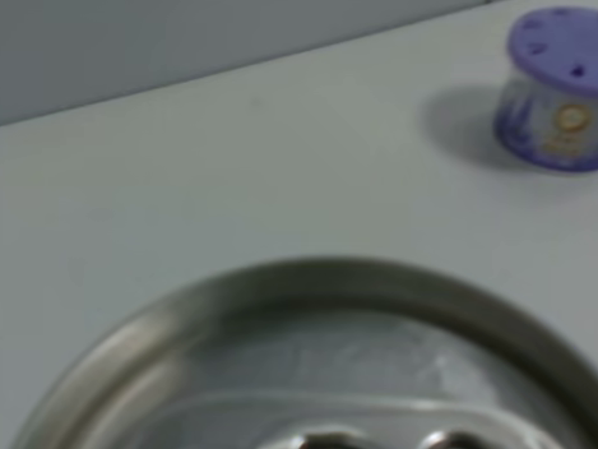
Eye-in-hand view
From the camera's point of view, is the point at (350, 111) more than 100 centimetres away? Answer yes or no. no
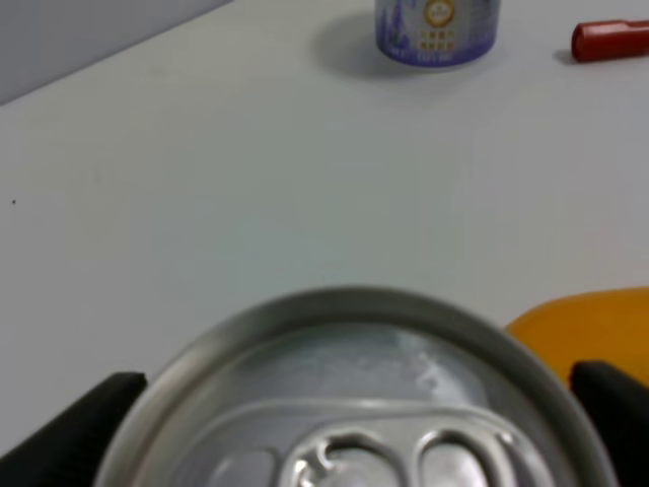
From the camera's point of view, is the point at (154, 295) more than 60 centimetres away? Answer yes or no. no
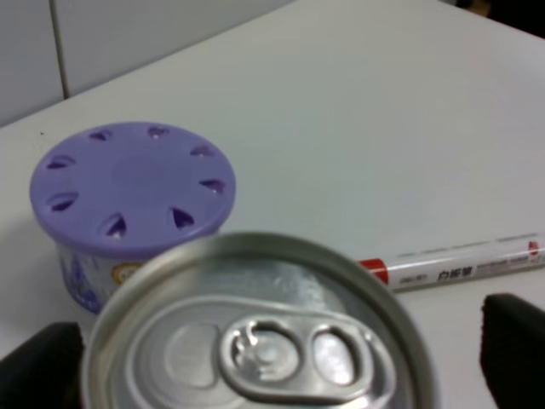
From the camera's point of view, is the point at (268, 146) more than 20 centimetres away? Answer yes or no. yes
